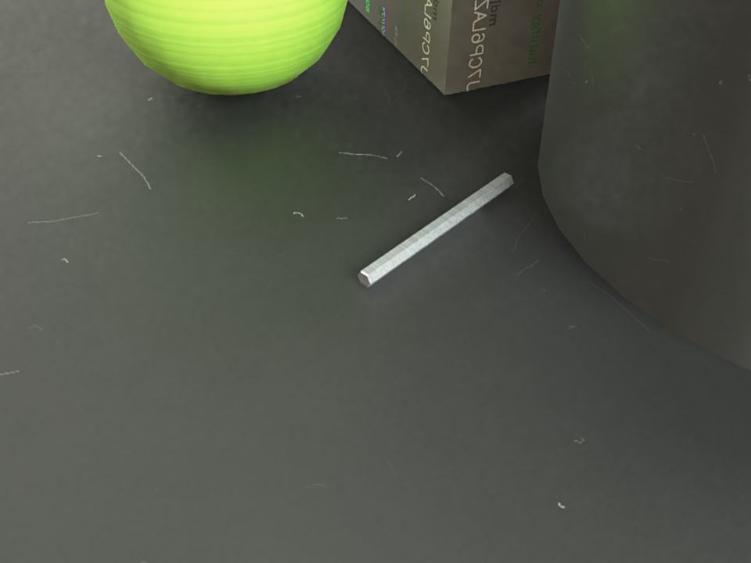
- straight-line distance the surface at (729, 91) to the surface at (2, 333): 18.1 cm.
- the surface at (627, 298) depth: 24.1 cm.
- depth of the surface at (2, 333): 22.5 cm.
